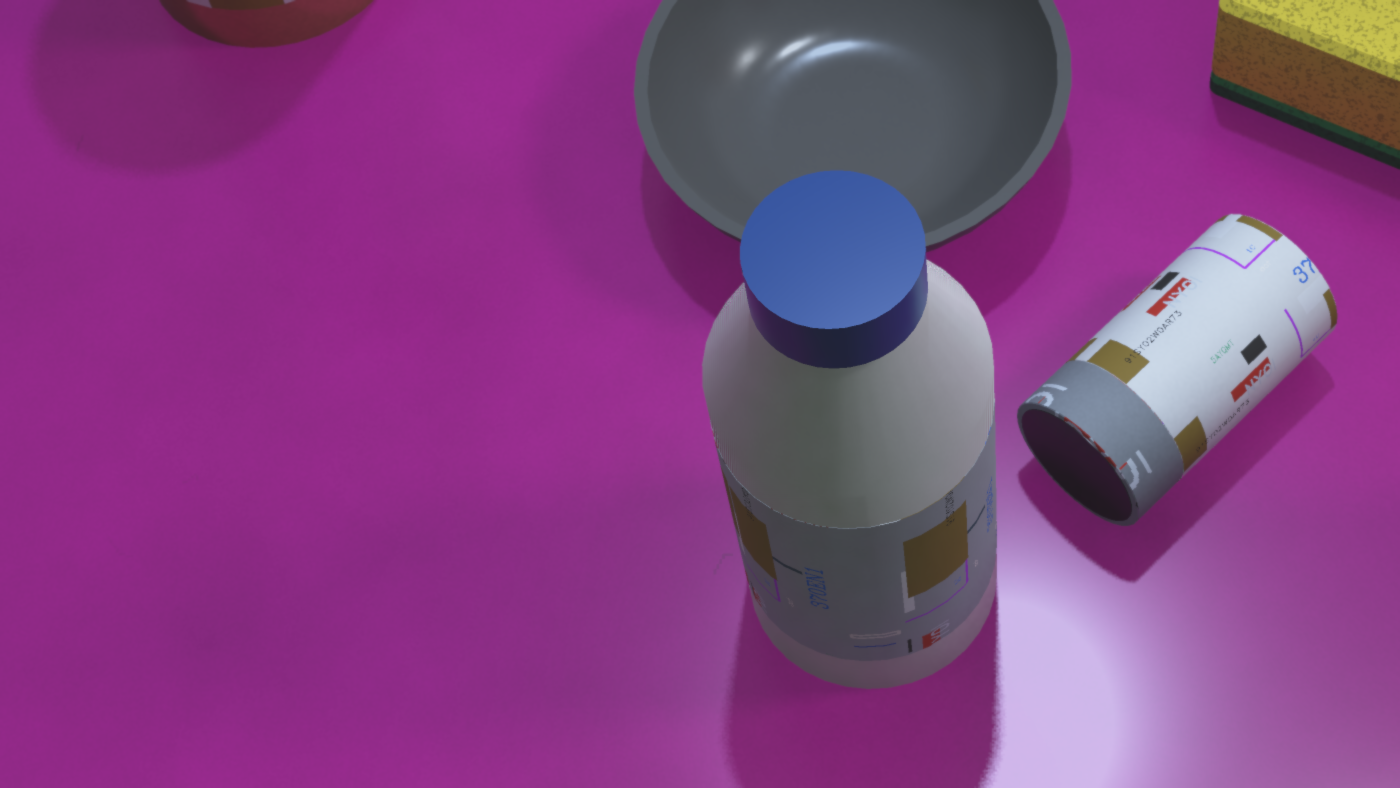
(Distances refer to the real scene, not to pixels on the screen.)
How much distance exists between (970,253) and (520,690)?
138 mm

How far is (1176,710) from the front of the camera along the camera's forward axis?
485 mm

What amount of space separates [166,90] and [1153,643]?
0.268 meters

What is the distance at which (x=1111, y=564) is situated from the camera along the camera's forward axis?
1.645 feet

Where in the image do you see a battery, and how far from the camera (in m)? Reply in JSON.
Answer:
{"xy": [1178, 368], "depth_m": 0.485}

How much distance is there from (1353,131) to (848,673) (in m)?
0.168

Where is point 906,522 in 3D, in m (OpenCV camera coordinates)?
(0.036, 0.023, 0.429)

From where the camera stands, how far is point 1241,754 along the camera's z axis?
479 millimetres

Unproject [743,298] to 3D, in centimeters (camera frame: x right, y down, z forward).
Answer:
(0.7, -1.6, 41.8)

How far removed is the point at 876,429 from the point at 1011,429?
115 mm

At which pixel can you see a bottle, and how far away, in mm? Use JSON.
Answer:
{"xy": [856, 435], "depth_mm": 409}

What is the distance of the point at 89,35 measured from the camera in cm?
59.8

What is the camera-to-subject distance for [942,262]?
540 mm

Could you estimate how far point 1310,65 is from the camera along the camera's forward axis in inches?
20.62

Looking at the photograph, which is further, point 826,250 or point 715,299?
point 715,299

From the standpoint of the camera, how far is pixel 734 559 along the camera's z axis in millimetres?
511

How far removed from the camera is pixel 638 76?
1.773ft

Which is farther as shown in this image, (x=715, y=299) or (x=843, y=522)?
(x=715, y=299)

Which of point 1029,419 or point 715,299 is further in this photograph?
point 715,299
